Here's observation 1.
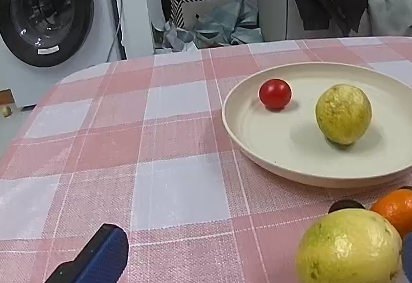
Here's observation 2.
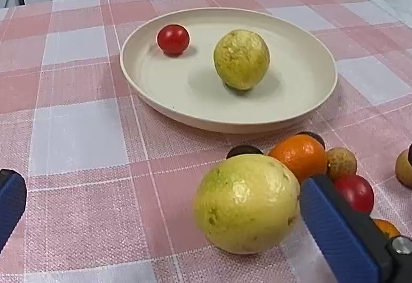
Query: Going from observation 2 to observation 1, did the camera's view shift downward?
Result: no
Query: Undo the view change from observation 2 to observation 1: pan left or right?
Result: right
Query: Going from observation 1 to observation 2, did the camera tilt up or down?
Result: down
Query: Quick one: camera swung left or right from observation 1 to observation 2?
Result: right
